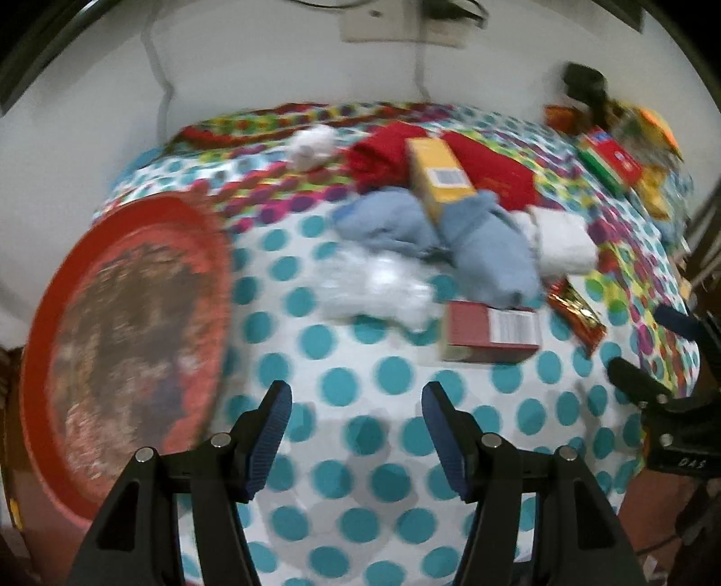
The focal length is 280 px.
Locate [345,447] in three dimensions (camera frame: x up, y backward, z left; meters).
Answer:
(-0.079, -0.147, 0.006)

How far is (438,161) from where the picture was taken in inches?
7.18

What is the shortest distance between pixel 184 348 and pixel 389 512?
0.179m

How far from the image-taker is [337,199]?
0.782 ft

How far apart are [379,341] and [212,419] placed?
123 mm

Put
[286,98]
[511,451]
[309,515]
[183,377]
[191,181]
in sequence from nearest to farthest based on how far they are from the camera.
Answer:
[511,451], [309,515], [183,377], [191,181], [286,98]

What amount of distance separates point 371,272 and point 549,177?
0.296 m

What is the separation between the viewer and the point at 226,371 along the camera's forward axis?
6.70 inches

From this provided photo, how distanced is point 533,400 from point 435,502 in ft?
0.301

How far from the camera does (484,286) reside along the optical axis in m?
0.151

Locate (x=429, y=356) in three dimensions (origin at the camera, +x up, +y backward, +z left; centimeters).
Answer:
(-2.9, -17.0, -4.7)

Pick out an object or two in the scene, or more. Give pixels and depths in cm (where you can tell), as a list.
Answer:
- dark red box [491, 334]: 14.3 cm
- yellow box [440, 176]: 17.3 cm
- red-green box [609, 160]
- red-gold snack wrapper [577, 311]: 15.8 cm
- round red tray [131, 334]: 18.5 cm

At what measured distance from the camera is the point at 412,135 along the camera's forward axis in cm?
21.6

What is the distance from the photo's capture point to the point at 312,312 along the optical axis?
188 mm

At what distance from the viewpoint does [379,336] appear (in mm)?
178

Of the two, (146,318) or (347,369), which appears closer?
(347,369)

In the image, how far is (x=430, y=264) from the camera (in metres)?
0.201

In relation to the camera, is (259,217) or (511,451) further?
(259,217)
